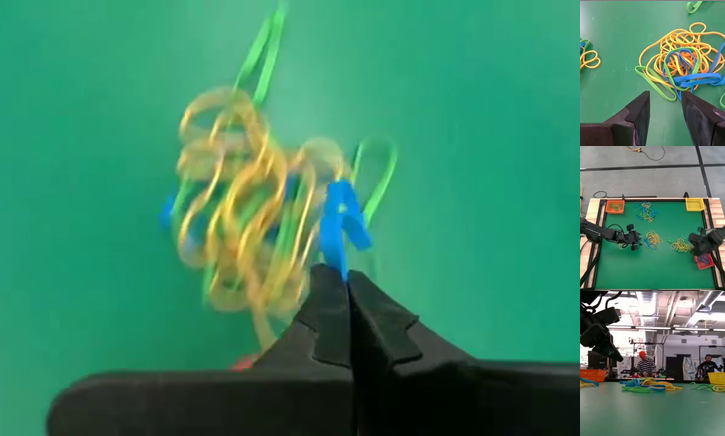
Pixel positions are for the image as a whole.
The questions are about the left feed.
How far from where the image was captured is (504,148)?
276mm

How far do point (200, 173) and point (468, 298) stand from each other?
0.640 feet

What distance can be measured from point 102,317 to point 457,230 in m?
0.23

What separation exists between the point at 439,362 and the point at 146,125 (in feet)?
0.76

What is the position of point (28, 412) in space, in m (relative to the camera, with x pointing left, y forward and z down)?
(0.149, 0.227, 0.111)

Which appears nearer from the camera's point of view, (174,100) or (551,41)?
(174,100)

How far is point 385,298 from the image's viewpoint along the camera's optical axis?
87mm

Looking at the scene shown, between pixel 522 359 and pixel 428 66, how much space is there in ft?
0.71

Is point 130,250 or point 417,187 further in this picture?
point 417,187

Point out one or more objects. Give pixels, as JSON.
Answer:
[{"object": "thin blue rubber band", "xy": [339, 227]}]

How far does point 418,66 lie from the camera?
272 mm

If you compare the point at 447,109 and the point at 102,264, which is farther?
the point at 447,109

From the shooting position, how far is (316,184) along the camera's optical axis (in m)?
0.25

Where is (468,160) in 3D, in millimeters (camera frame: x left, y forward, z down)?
(-125, 272, -40)

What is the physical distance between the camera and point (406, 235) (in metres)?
0.26

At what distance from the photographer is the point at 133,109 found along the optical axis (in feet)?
0.81

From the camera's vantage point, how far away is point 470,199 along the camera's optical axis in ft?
0.89

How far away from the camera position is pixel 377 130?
265mm
